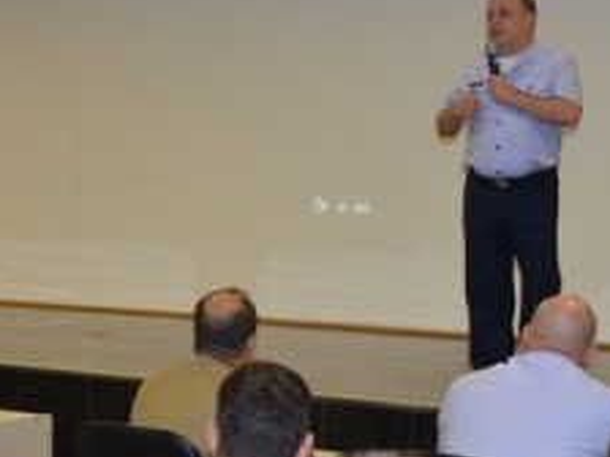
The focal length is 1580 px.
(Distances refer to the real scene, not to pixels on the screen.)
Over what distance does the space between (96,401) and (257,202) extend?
11.1 feet

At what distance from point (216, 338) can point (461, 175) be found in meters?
5.38

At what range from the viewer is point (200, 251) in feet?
35.0

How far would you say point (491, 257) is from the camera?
669 cm

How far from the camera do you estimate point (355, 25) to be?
10.1m

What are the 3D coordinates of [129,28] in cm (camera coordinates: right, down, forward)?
(-121, -137, 1095)

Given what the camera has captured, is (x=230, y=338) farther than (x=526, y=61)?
No

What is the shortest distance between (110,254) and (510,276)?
15.9 ft

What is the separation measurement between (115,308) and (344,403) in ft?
15.1

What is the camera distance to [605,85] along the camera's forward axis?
9.23m

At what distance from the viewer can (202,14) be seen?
10.7 metres

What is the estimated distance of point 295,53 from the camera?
33.8ft

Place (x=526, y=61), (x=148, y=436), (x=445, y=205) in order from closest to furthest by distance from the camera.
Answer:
(x=148, y=436)
(x=526, y=61)
(x=445, y=205)

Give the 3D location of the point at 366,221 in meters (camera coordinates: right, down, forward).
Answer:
(0.38, -0.04, 10.03)

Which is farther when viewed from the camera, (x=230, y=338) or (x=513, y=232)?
(x=513, y=232)

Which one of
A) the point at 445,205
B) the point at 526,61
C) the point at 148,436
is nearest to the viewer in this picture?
the point at 148,436

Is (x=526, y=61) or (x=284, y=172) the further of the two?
(x=284, y=172)

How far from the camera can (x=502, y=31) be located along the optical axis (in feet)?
20.9

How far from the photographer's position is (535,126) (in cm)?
664

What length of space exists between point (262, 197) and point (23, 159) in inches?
81.9

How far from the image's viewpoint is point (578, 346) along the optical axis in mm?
4137

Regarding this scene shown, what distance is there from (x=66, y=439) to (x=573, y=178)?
11.7 feet

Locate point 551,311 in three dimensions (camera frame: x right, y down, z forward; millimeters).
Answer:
(637, 217, 4140)
